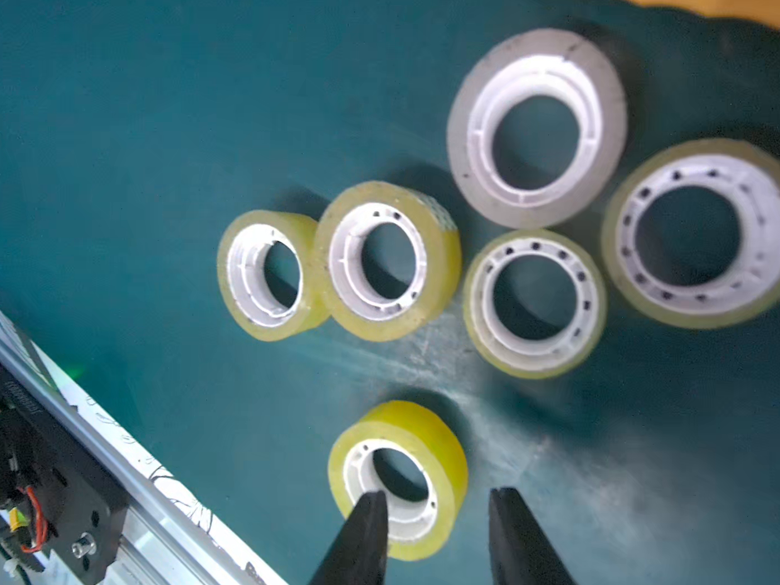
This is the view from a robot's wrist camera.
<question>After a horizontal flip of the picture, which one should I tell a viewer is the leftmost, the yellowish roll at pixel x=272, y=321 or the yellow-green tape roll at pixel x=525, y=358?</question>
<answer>the yellow-green tape roll</answer>
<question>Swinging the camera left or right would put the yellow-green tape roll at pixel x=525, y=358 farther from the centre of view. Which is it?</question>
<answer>left</answer>
